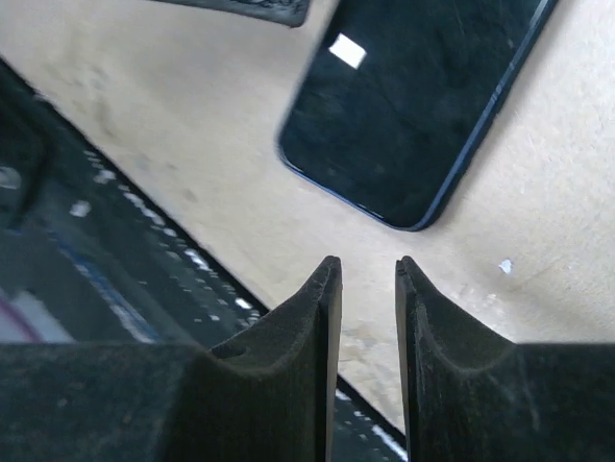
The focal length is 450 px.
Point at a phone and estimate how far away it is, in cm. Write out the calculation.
Location: (437, 21)
Opposite edges: (334, 14), (501, 104)
Span in the image = sqrt((501 - 334)^2 + (104 - 14)^2) = 190 px
Actual span ≈ 7.7 cm
Distance = focal length * actual span / span in the image = 450 * 7.7 / 190 = 18.2 cm
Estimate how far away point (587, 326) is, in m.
0.179
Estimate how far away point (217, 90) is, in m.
0.221
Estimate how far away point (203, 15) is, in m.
0.216
